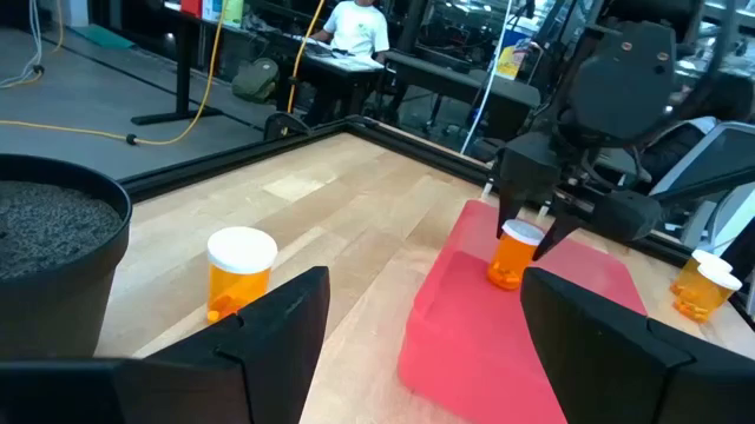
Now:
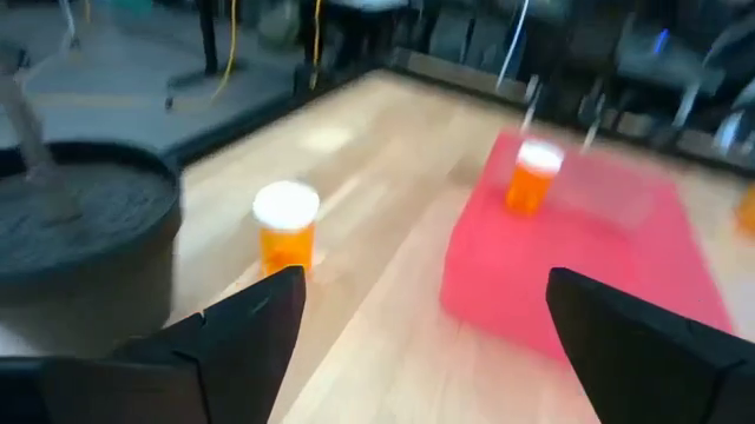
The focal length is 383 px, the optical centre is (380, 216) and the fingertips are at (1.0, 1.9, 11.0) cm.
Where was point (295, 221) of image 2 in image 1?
[250, 266]
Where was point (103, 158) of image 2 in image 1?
[46, 179]
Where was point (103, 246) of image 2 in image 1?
[27, 271]
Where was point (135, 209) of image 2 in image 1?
[72, 235]
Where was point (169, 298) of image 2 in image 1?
[98, 335]
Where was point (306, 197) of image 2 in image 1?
[265, 242]
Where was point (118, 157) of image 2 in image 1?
[65, 179]
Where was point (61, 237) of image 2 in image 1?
out of view
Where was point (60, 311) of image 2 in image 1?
out of view
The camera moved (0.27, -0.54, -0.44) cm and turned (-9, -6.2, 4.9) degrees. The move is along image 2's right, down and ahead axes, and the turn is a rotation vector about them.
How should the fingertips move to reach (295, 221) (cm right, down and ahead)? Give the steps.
In image 1: (250, 266)
Lens distortion: small
Without the rotation = (250, 266) rotated by (9, 6.2, -4.9) degrees = (298, 214)
Shift in y = 214 - 221 = -7 px, too small to triangulate
Depth by eye: about 25.7 cm
Right of the camera = (x - centre x) * depth / focal length = (295 - 380) * 25.7 / 383 = -5.7 cm
Down from the camera = (y - centre y) * depth / focal length = (221 - 216) * 25.7 / 383 = 0.3 cm
Offset = (right, down, depth) - fingertips = (-5.7, 0.3, 25.7) - (1.0, 1.9, 11.0) = (-6.7, -1.6, 14.7) cm
If I closed now, would that point be between the fingertips? no
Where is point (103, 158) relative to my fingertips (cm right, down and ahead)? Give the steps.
In image 1: (46, 179)
Lens distortion: small
Without the rotation = (46, 179) rotated by (9, 6.2, -4.9) degrees = (103, 148)
Shift in y = 148 - 158 = -10 px
Pixels from centre = 148 - 216 = -68 px
Depth = (focal length * move down - pixels from centre * move ahead) / shift = (383 * (-0.54) - (-68) * (-0.44)) / (-10) = (-206.82 - 29.92) / (-10) = -236.74 / (-10) = 23.7 cm
Right of the camera: about -17.4 cm
Down from the camera: about -3.6 cm
Offset = (right, down, depth) - fingertips = (-17.4, -3.6, 23.7) - (1.0, 1.9, 11.0) = (-18.4, -5.5, 12.7) cm
If I closed now, would that point be between the fingertips? no
